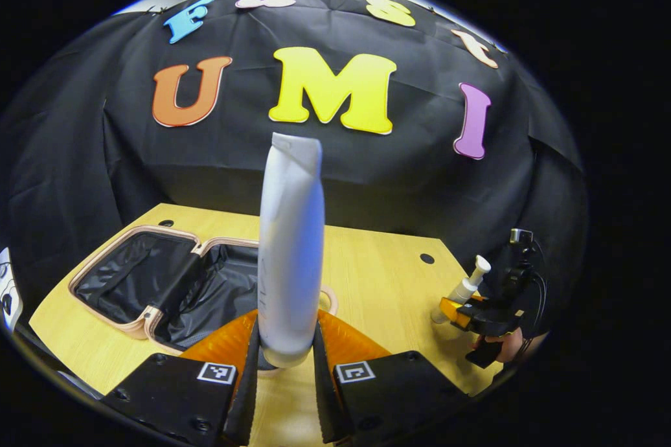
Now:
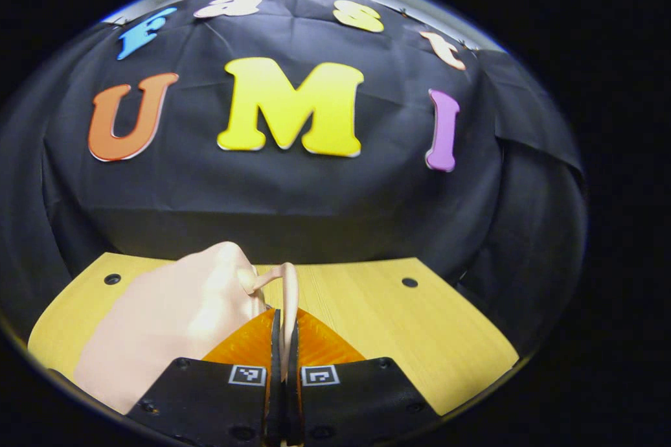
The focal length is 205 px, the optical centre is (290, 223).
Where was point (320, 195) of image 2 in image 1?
[353, 165]
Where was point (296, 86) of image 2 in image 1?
[336, 72]
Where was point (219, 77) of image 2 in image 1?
[268, 62]
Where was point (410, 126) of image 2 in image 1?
[440, 113]
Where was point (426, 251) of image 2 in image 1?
[451, 235]
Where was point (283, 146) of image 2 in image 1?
[324, 121]
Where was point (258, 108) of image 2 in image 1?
[303, 89]
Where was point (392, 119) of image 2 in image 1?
[423, 106]
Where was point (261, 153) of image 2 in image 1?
[305, 125]
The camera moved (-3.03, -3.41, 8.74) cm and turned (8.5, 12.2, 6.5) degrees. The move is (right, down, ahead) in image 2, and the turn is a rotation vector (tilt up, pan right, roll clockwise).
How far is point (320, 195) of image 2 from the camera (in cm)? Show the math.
Match in image 1: (353, 165)
Lens distortion: too large to triangulate
Estimated depth ≈ 46.5 cm
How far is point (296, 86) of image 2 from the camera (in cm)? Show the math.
Match in image 1: (336, 72)
Lens distortion: too large to triangulate
Estimated depth ≈ 37.1 cm
